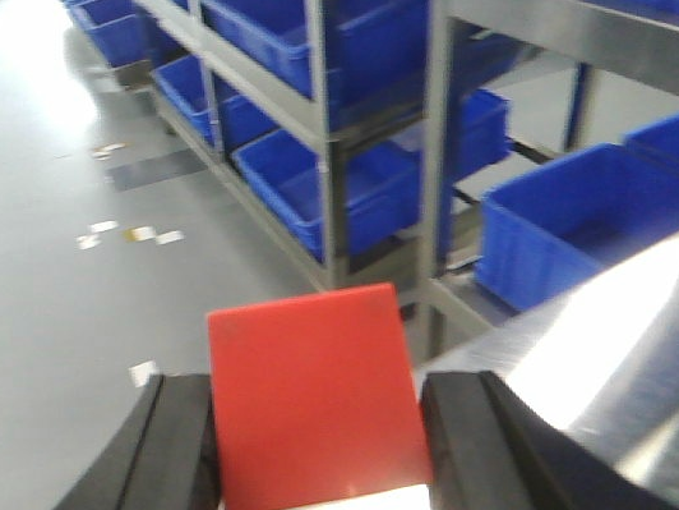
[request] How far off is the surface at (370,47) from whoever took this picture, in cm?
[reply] 119.8 cm
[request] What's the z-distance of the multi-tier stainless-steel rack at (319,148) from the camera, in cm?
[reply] 122.2 cm
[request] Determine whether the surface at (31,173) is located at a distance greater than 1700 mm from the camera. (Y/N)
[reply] Y
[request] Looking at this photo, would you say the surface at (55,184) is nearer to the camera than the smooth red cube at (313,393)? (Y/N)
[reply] N
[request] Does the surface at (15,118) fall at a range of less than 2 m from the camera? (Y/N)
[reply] N
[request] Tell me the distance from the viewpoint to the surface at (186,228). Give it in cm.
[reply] 188.7 cm
